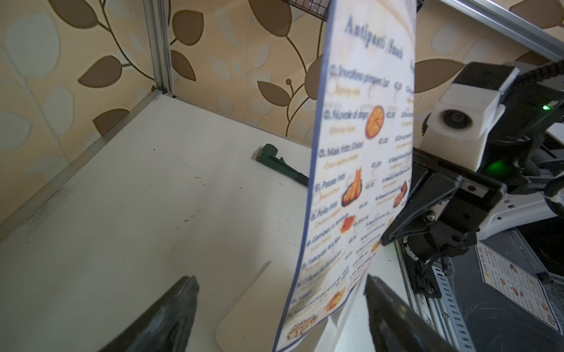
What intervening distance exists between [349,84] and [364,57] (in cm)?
1.2

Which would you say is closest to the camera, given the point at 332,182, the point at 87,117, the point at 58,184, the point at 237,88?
the point at 332,182

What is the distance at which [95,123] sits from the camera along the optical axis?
41.3 cm

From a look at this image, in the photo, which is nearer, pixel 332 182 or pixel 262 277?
pixel 332 182

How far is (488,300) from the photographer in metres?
0.482

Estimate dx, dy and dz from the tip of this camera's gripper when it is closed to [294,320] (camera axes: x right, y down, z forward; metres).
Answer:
(0.007, 0.020, 0.007)

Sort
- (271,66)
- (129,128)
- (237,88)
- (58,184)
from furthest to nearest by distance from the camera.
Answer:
(237,88)
(271,66)
(129,128)
(58,184)

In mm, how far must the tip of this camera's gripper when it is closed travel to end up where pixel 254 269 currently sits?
292

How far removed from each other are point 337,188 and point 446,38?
1.980 ft

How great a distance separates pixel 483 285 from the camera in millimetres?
506

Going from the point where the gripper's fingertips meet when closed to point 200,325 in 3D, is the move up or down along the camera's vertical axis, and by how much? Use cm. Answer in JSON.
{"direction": "down", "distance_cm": 15.8}

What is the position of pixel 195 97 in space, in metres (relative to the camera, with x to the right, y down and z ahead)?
(-0.278, -0.238, 0.637)

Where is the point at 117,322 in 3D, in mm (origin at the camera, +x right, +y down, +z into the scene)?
(-223, 187, 266)

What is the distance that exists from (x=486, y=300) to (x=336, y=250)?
2.167ft

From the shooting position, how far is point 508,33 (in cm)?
41.4

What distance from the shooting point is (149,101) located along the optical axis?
20.86 inches

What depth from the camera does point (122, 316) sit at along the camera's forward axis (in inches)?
10.66

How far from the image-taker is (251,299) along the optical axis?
1.082ft

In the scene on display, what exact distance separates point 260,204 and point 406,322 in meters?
0.390

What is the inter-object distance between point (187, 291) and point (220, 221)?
32.0 cm

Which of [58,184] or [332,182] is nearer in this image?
[332,182]

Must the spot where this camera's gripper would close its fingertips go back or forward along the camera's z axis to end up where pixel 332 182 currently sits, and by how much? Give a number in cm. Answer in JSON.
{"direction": "back", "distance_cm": 1.8}

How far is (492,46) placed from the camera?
1.491ft

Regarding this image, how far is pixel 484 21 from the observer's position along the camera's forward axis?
405mm

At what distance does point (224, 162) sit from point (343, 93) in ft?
1.466

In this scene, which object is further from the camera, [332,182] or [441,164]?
[441,164]

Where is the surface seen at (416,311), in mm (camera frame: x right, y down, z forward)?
(285, 267, 410)
